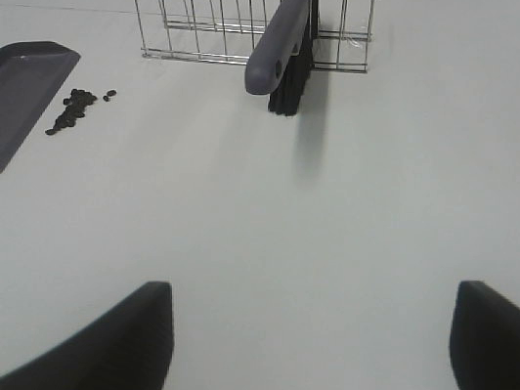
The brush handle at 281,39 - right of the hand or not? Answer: No
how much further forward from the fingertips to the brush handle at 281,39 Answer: About 36.3 cm
